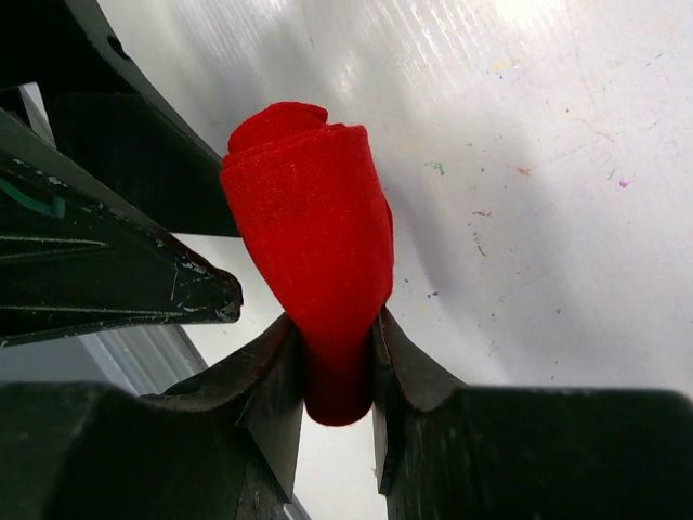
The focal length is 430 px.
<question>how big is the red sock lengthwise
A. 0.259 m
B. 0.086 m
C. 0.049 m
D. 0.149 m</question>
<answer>B. 0.086 m</answer>
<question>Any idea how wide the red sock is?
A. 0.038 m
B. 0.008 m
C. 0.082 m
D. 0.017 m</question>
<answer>A. 0.038 m</answer>
